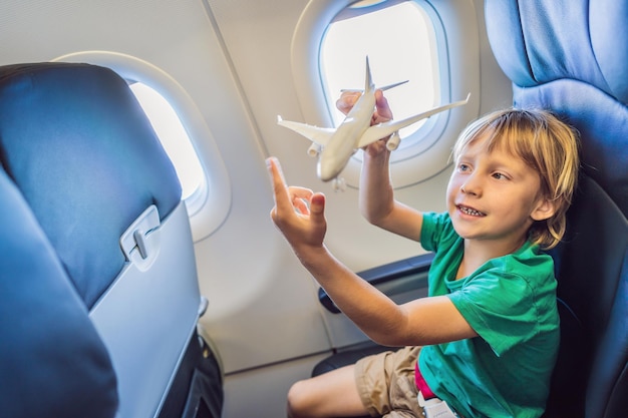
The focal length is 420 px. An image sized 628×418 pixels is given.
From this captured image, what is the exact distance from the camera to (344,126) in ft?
2.11

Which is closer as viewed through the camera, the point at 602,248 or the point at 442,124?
the point at 602,248

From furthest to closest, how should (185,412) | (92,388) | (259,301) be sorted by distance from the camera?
(259,301) → (185,412) → (92,388)

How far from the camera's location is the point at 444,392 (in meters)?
1.00

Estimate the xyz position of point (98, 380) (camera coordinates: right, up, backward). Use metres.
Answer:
(-0.35, -0.28, -0.68)

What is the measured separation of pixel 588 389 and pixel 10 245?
40.5 inches

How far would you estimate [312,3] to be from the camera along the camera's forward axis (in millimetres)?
1191

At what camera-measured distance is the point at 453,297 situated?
2.67 ft

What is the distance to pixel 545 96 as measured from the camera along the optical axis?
3.06 feet

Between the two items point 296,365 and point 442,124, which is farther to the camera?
point 296,365

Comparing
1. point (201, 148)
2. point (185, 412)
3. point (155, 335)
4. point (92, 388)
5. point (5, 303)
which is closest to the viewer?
point (5, 303)

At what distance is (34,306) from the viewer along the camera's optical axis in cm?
59

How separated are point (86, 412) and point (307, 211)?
49cm

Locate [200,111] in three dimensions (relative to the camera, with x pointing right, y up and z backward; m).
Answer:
(-0.38, 0.32, -1.37)

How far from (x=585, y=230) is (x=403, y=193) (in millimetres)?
826

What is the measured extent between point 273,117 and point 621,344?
109 centimetres

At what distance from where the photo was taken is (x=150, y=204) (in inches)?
39.6

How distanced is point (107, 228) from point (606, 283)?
95 centimetres

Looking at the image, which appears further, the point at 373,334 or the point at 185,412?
the point at 185,412

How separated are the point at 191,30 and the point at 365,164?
66 centimetres

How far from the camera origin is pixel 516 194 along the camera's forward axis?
0.87 m

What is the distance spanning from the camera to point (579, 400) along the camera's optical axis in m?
0.88

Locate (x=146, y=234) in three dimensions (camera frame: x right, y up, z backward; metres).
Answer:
(-0.39, -0.06, -0.96)
